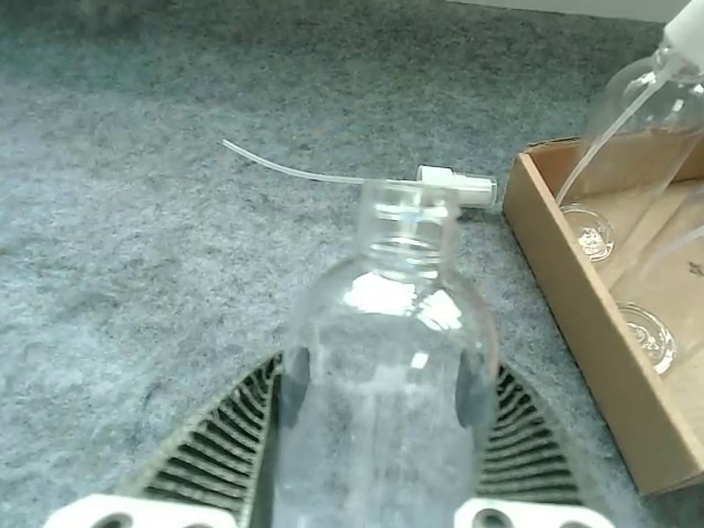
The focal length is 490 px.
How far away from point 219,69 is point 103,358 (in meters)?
0.22

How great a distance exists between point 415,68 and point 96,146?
213 millimetres

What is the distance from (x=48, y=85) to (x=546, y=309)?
1.117 ft

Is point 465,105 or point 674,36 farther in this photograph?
point 465,105

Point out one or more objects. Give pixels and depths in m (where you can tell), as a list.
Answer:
- clear bottle (385, 298)
- cardboard box (572, 298): 0.216 m

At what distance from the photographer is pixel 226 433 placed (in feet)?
0.38

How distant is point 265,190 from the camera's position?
11.04 inches

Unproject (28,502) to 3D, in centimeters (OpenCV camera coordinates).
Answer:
(-12.6, 8.9, 18.5)

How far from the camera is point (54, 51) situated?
0.35 m

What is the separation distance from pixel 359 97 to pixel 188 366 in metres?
0.21

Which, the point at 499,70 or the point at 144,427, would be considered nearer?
the point at 144,427

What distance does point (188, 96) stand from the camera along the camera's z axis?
32.6 cm

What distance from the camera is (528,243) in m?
0.25

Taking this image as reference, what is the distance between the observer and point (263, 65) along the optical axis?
0.35m

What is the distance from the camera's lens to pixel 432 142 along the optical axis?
30.7 centimetres

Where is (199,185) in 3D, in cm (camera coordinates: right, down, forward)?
(-9.3, -4.5, 28.1)

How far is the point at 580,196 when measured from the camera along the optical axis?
0.24m

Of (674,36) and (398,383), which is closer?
(398,383)
